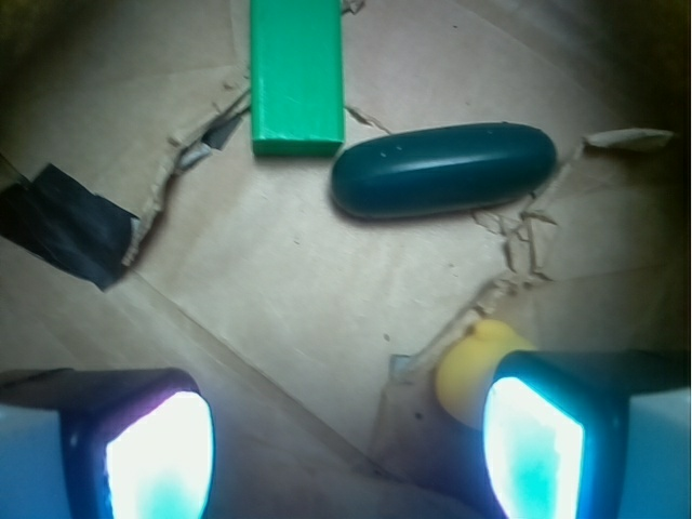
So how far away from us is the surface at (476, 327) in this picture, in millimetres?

Its depth is about 106 millimetres.

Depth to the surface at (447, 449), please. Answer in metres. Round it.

0.11 metres, roughly.

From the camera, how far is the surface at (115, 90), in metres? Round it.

0.12 metres or so.

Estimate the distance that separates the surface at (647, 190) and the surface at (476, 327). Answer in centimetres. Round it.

About 8 centimetres, straight-line.

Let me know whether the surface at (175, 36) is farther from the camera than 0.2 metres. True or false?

False.

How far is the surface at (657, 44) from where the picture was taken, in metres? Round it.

Estimated at 0.11 metres.

